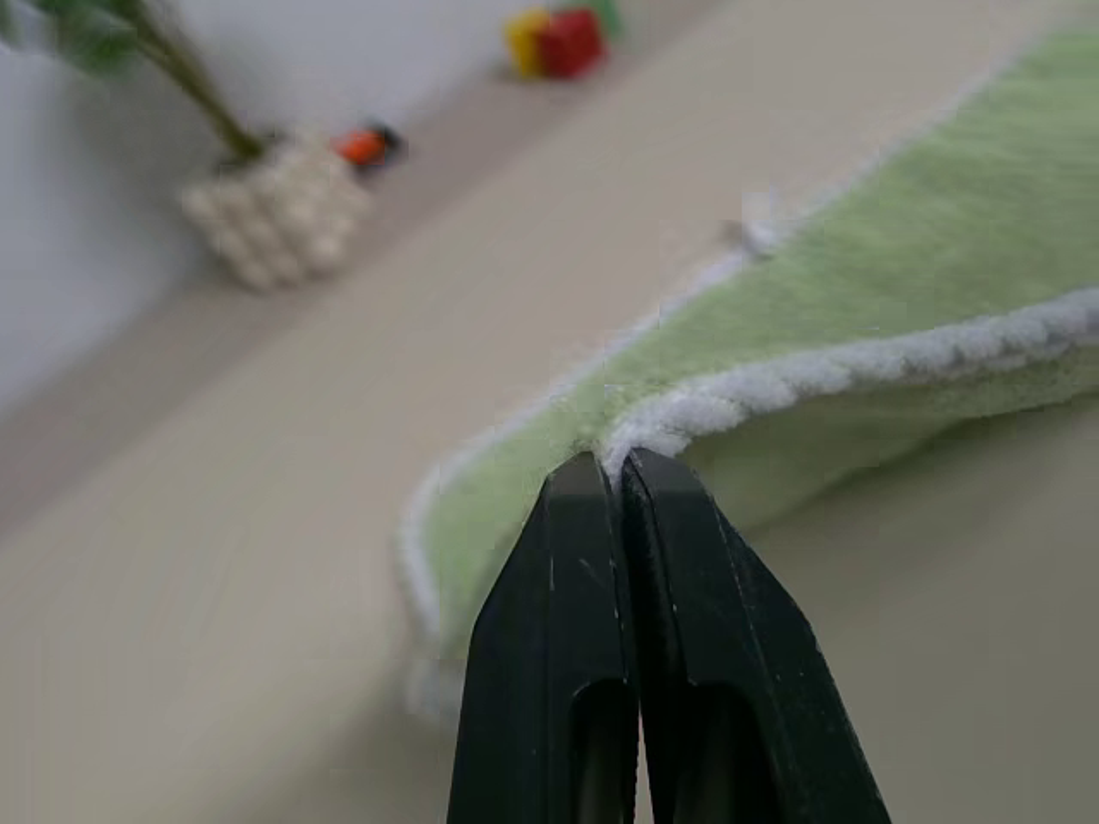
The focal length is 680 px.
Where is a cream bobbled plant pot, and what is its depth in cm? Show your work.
Pixel: (280, 215)
Opposite edges: (217, 250), (356, 182)
Size in pixels = √((356 − 217)² + (250 − 182)²) = 155 px
Physical size ≈ 10.3 cm
Distance = focal length × physical size ÷ size in pixels = 680 × 10.3 ÷ 155 = 45.2 cm
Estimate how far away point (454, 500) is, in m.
0.252
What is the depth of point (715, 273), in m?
0.288
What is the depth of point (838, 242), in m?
0.273
